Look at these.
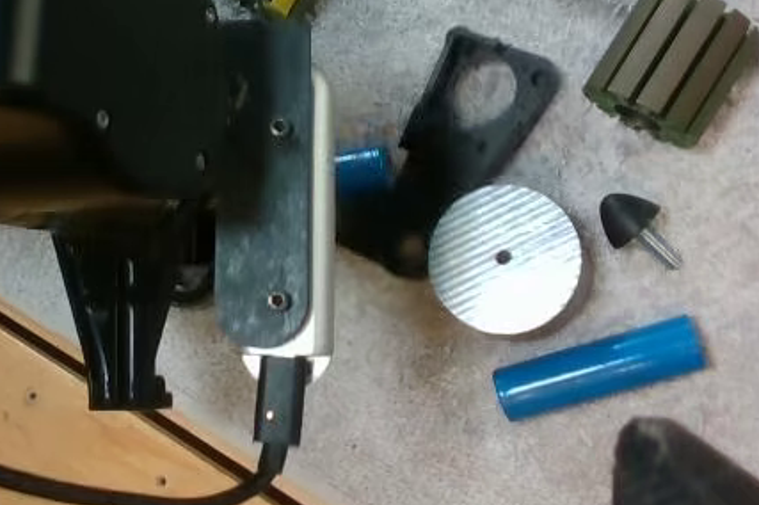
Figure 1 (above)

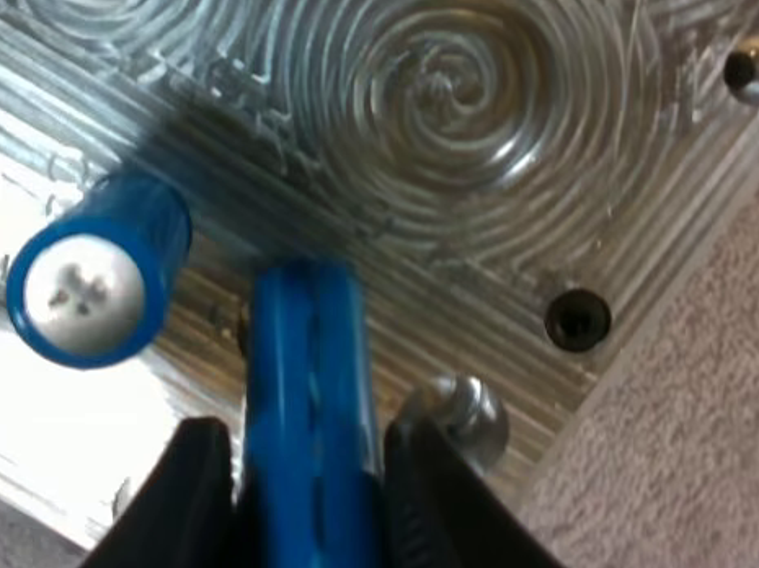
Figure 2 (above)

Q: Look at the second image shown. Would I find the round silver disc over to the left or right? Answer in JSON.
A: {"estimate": "left"}
